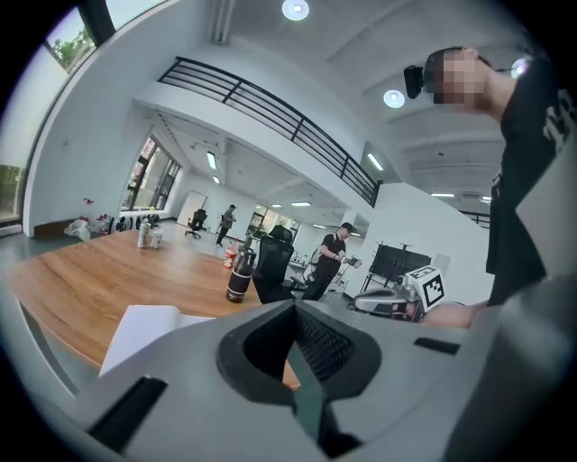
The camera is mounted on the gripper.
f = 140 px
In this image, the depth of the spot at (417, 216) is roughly 2.56 m.
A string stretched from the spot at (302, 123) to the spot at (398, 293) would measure 3.33 m.
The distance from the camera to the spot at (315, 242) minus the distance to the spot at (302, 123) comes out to 3.16 m.
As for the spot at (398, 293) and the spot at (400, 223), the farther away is the spot at (400, 223).
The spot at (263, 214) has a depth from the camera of 5.45 m.
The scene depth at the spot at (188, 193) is 4.99 m.
